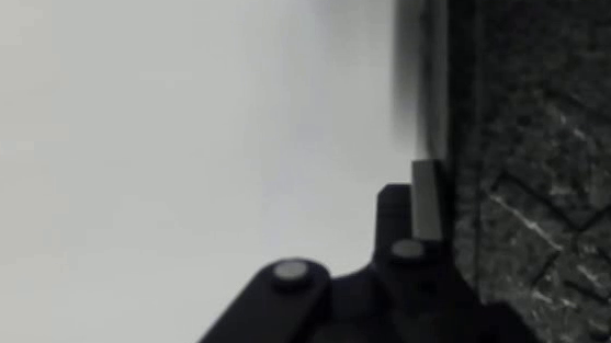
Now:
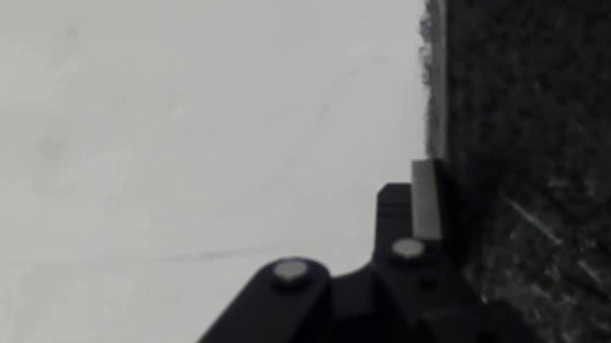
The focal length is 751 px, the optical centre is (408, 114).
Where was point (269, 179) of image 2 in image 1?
out of view
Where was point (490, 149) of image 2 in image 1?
moved
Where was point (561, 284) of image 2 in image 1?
moved
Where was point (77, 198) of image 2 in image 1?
out of view
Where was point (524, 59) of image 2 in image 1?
moved
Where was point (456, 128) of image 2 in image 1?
moved
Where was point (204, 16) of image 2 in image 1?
out of view
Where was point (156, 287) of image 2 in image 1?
out of view
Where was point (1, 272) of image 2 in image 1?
out of view
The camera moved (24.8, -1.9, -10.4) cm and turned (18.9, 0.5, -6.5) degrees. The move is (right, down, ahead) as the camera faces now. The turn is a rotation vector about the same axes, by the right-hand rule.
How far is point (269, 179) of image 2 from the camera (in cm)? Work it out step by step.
Same point in image 1: out of view, so can't triangulate
Estimated depth ≈ 27.1 cm
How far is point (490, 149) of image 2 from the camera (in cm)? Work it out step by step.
Same point in image 1: it moved, so can't triangulate
Estimated depth ≈ 15.5 cm
